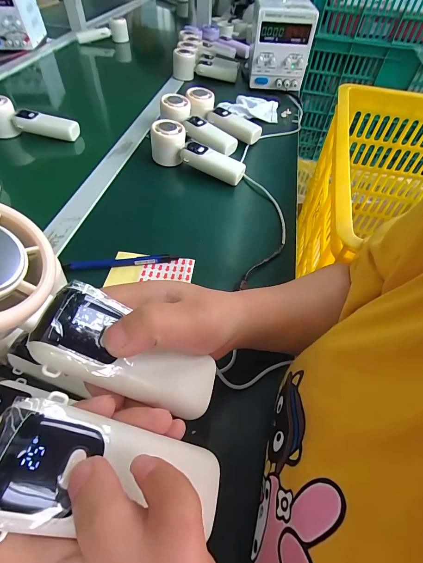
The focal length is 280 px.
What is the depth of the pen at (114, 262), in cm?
34.7
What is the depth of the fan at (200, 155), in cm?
46.3
